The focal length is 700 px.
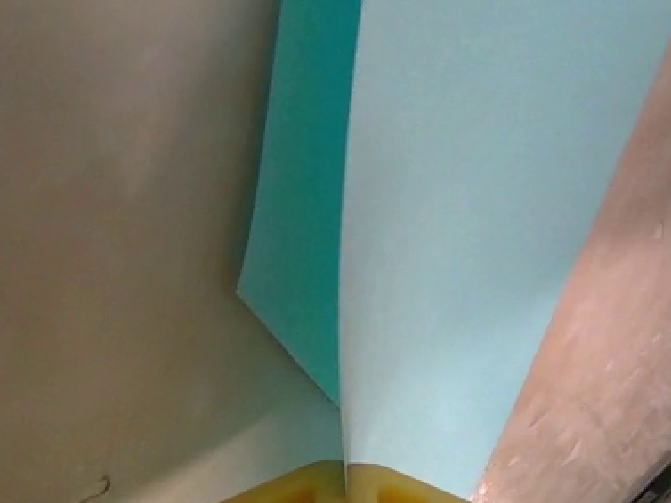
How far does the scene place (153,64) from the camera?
65 mm

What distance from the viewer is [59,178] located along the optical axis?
0.208 ft

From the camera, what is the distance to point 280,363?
3.99 inches

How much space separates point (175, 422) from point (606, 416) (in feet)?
0.74

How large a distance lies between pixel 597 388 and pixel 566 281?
0.09m

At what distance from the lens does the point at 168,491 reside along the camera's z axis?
3.81 inches

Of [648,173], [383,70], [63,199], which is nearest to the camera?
[63,199]

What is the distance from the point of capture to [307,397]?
110 mm

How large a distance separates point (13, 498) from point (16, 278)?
2.8 centimetres

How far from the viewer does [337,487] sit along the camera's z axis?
0.08 meters

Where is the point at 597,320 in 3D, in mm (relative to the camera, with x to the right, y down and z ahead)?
(77, 20, 204)

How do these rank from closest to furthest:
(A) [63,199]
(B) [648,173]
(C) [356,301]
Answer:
1. (A) [63,199]
2. (C) [356,301]
3. (B) [648,173]

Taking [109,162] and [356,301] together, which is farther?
[356,301]

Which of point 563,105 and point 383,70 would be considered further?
point 563,105

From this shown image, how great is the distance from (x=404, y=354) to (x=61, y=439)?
2.49 inches

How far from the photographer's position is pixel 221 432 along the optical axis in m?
0.10

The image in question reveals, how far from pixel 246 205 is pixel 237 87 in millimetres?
15

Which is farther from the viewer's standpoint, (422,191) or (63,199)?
(422,191)

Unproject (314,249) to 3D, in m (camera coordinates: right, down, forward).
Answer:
(-0.003, 0.000, 0.092)

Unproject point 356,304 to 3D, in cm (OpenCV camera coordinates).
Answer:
(0.3, 0.8, 10.6)

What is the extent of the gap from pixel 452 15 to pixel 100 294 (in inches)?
2.18

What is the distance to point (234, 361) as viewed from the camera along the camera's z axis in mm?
94

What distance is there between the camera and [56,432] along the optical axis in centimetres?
7.7
